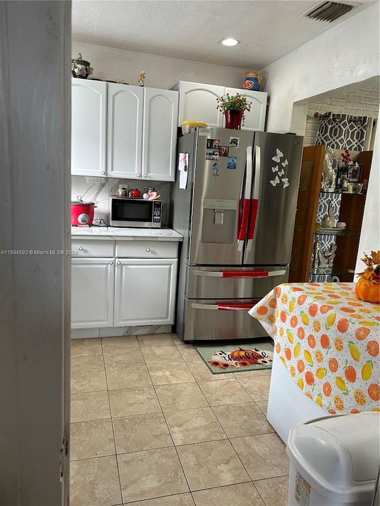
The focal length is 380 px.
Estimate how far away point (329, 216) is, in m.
3.64
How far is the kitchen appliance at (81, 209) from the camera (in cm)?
339.3
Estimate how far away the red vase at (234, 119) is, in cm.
330.9
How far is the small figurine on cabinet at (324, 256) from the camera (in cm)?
360.4
